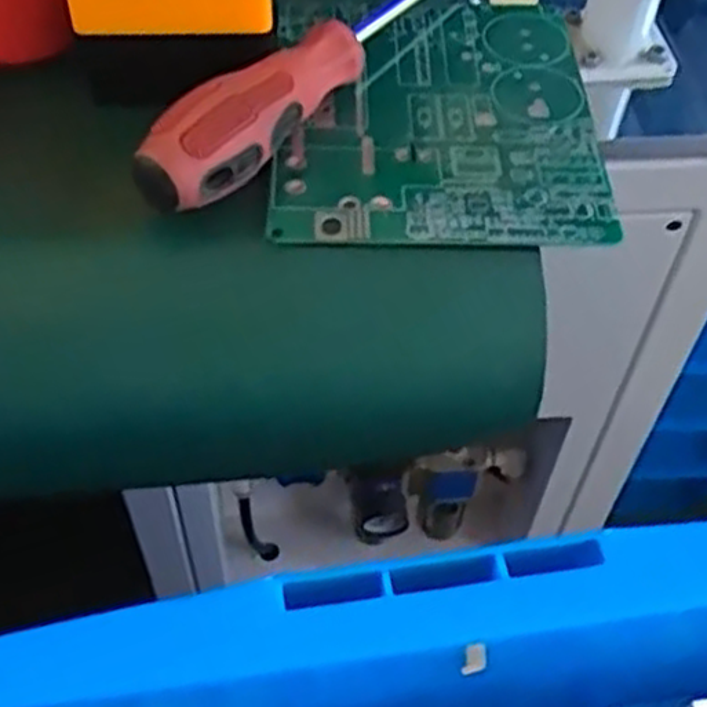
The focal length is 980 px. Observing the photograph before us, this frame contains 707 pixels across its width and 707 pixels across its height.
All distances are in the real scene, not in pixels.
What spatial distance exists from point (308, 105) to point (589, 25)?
280 millimetres

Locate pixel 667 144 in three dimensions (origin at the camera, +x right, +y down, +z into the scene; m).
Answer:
(0.171, -0.114, 0.532)

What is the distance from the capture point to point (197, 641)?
311 millimetres

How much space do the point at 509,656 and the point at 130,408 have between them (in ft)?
0.508

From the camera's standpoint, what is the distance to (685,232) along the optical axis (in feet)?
1.937

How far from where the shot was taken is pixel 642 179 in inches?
21.58

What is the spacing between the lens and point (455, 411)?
1.166 ft

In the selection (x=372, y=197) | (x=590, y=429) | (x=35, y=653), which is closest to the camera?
(x=35, y=653)

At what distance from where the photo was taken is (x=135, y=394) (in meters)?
0.345

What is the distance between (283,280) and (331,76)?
0.085 metres

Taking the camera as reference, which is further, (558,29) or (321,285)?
(558,29)

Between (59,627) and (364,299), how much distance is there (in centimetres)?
14.4

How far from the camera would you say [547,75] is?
391 mm

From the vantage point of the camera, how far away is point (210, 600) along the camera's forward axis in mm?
318

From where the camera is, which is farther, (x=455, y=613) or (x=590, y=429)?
(x=590, y=429)

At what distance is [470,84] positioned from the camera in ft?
1.273

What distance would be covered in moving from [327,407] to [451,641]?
0.299ft

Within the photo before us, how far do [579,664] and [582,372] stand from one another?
0.370m

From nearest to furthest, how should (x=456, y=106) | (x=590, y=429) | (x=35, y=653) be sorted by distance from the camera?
(x=35, y=653), (x=456, y=106), (x=590, y=429)

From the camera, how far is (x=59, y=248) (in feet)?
1.115

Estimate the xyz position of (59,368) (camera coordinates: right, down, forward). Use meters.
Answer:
(-0.103, 0.005, 0.343)

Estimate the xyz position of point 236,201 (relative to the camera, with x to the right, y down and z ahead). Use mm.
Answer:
(-41, -53, 340)

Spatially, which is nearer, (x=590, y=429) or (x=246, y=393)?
(x=246, y=393)
